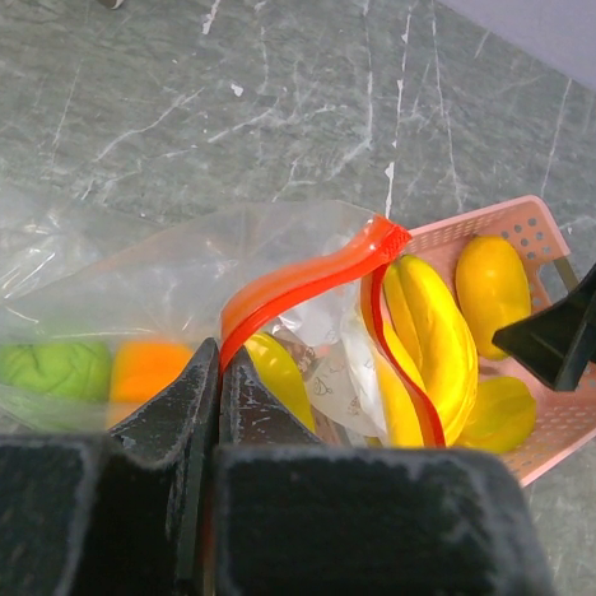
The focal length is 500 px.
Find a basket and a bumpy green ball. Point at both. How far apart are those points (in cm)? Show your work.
Basket: at (572, 418), depth ≈ 44.5 cm
Bumpy green ball: at (60, 369), depth ≈ 33.2 cm
Gap across the image ≈ 42.3 cm
Depth gap = 44.5 - 33.2 = 11.3 cm
Straight-line distance = sqrt(gap across the image^2 + depth gap^2) = sqrt(42.3^2 + 11.3^2) = 43.8 cm
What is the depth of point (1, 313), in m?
0.347
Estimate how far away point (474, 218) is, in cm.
45.6
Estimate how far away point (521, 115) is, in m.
0.630
